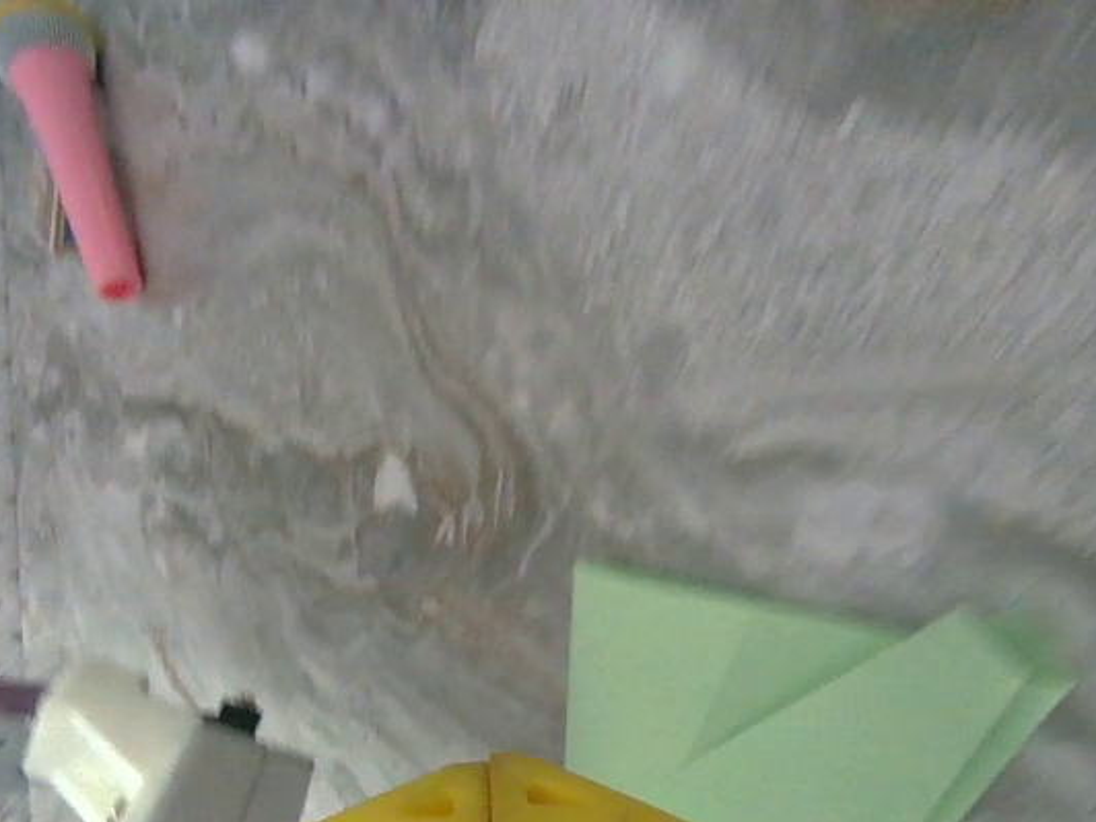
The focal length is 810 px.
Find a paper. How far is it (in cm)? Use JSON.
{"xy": [833, 742], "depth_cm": 13.5}
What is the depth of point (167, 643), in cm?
38.0
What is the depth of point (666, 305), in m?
0.16
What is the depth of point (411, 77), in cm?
21.7
